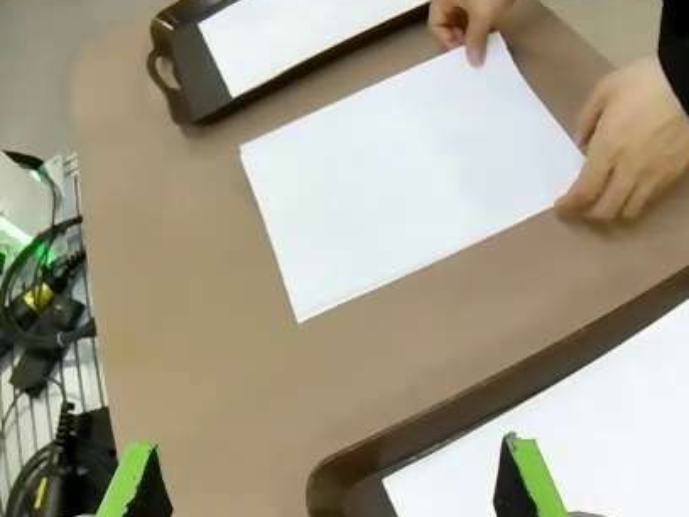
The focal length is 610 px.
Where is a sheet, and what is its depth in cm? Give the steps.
Location: (443, 156)
Edge pixels: (268, 235), (545, 109)
Apparent size = sqrt((545 - 268)^2 + (235 - 109)^2) = 304 px
True size: about 29.4 cm
Distance = focal length * true size / apparent size = 610 * 29.4 / 304 = 59.0 cm
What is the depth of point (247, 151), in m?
0.653
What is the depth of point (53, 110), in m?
2.792
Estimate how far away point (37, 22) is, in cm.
351.6
